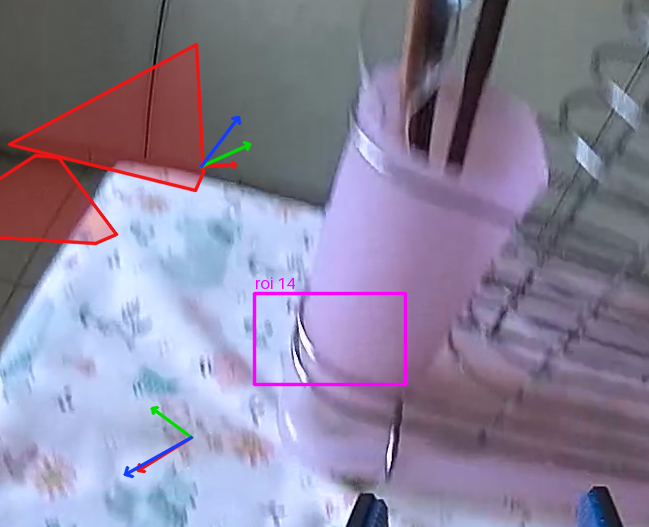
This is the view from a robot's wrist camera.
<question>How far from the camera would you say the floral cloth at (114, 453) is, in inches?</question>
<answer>about 9.5 inches</answer>
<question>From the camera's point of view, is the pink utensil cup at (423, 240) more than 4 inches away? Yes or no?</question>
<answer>yes</answer>
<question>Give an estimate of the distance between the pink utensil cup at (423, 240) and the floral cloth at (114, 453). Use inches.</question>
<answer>about 6.6 inches</answer>
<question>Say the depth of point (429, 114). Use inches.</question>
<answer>about 6.7 inches</answer>
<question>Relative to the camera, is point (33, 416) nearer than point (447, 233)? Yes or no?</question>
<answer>no</answer>
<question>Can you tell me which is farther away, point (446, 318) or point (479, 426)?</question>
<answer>point (479, 426)</answer>
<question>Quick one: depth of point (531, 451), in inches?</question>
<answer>about 9.5 inches</answer>
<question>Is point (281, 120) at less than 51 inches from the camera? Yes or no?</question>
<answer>yes</answer>
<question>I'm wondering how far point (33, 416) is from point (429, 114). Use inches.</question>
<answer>about 8.2 inches</answer>
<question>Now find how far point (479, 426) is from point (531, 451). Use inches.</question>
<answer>about 1.1 inches</answer>
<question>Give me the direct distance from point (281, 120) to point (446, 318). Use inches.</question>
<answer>about 34.5 inches</answer>
